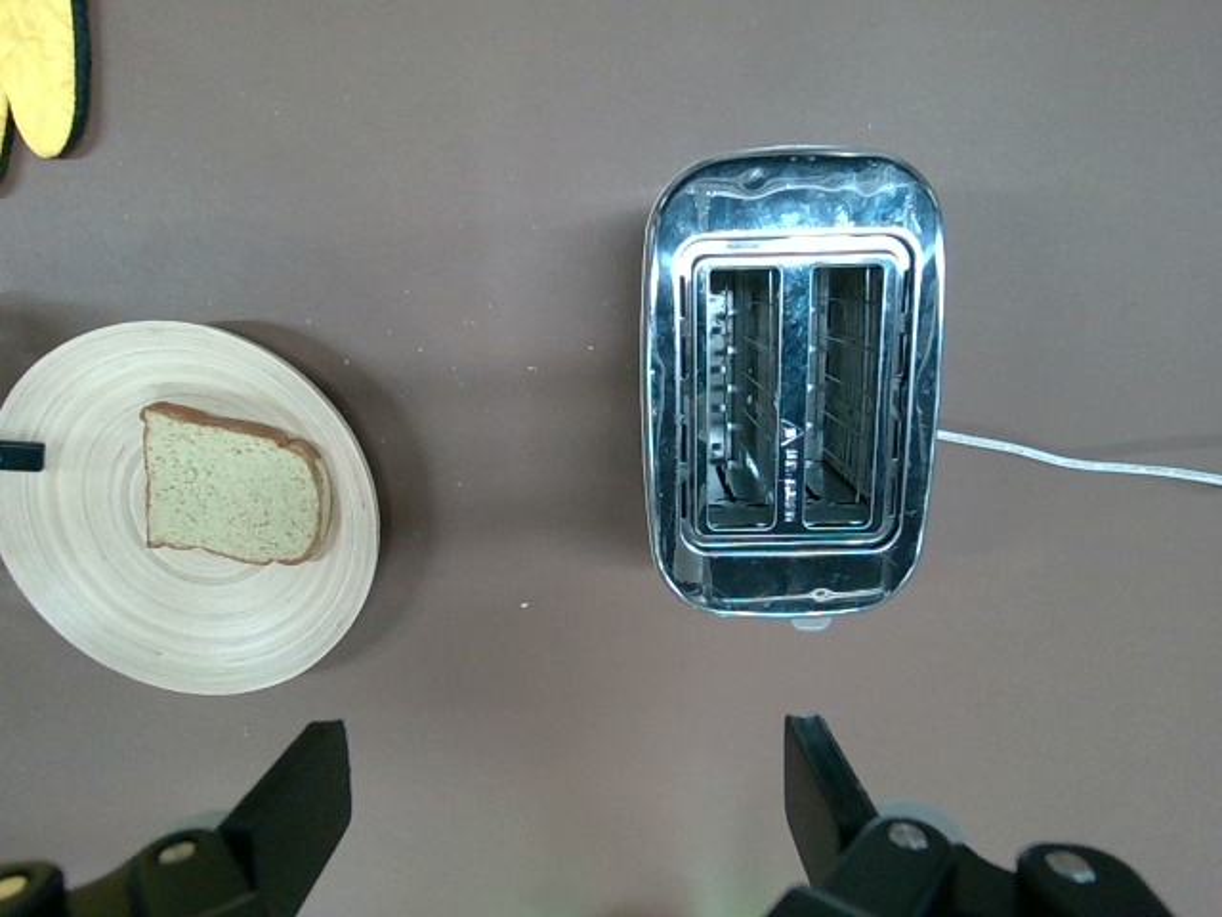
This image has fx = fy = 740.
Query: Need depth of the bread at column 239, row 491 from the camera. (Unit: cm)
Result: 56.4 centimeters, roughly.
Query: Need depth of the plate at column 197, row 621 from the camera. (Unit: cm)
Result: 61.2 centimeters, roughly.
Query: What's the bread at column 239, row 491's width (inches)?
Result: Probably around 5.8 inches.
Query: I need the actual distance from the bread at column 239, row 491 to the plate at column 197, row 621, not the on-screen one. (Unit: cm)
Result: 13.5 centimeters or so.
